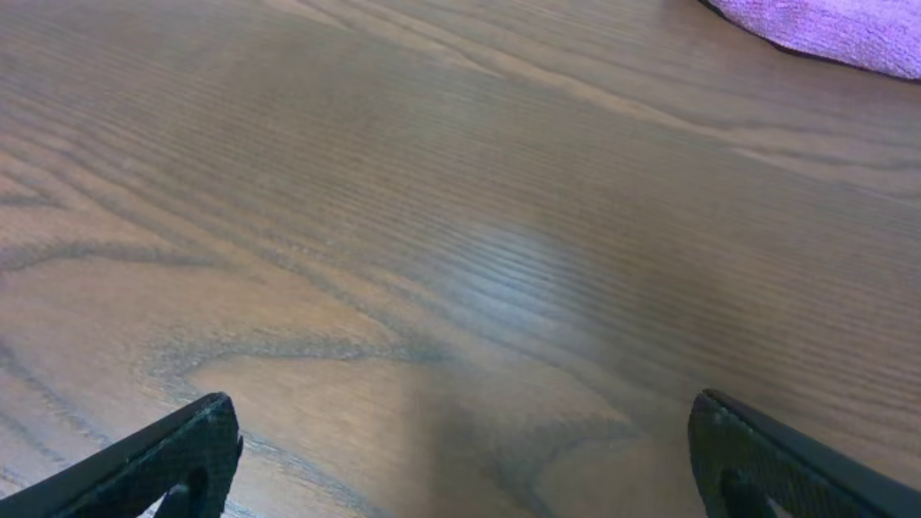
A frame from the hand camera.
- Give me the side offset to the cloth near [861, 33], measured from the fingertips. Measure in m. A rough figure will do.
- Right: 0.27 m.
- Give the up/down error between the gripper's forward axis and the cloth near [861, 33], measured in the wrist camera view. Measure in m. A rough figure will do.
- Up: 0.08 m.
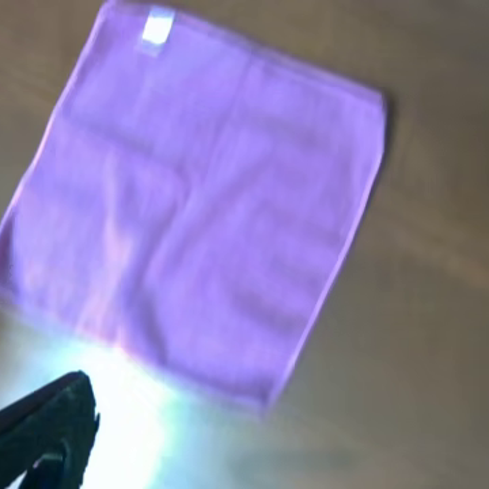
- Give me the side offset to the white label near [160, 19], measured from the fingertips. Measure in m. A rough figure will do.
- Left: 0.12 m.
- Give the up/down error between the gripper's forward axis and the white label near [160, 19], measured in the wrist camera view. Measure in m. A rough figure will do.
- Up: 0.09 m.
